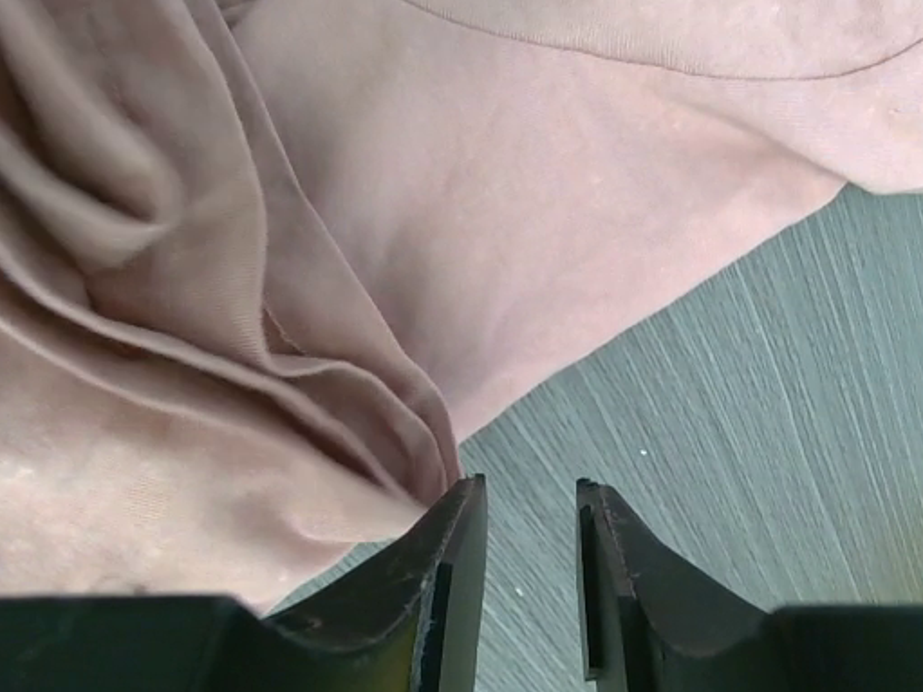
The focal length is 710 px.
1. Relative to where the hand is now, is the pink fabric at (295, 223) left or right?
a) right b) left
b
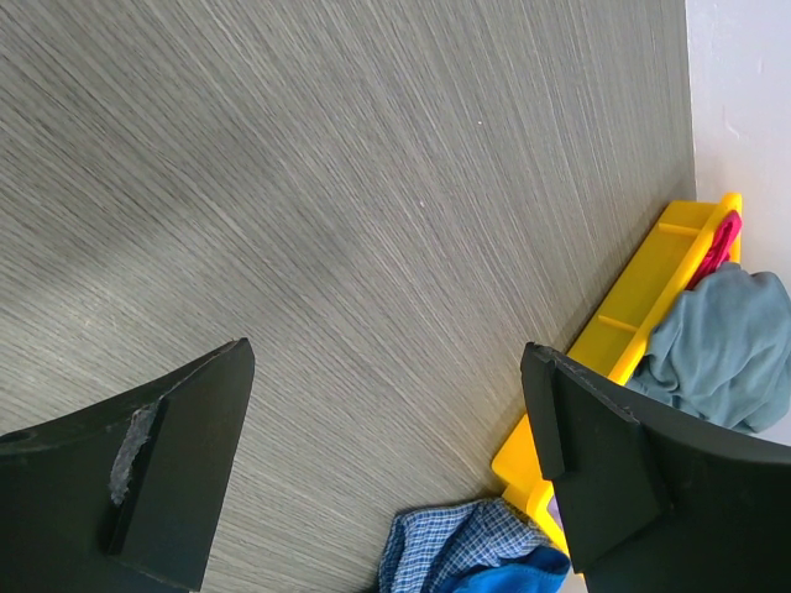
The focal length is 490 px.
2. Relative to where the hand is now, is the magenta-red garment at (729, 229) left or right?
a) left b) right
b
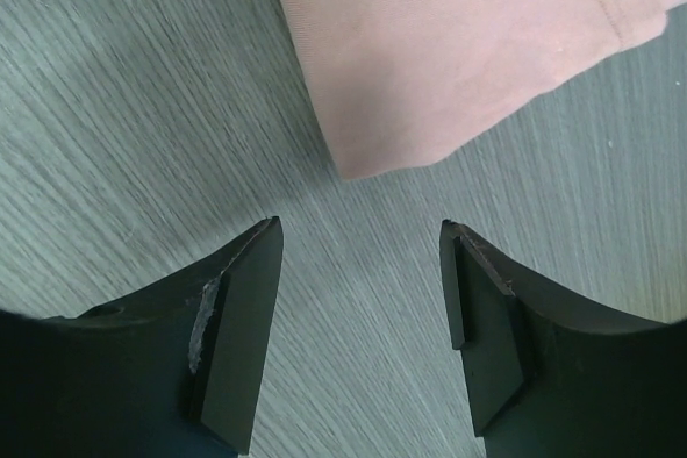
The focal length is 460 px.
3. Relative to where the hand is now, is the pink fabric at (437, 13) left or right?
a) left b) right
b
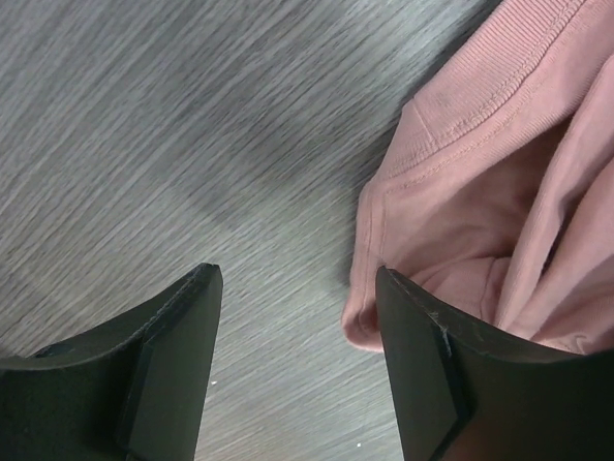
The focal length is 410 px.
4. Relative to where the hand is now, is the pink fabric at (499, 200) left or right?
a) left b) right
b
